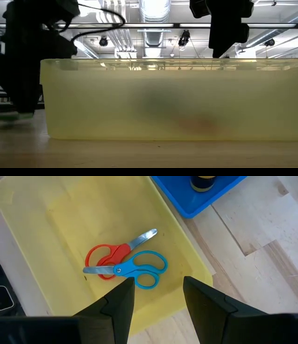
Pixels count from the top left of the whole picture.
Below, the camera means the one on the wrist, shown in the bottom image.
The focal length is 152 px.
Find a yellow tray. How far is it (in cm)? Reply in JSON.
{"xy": [46, 213], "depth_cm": 26.3}
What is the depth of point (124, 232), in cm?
23.8
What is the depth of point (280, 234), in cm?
19.9
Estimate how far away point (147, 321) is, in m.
0.233
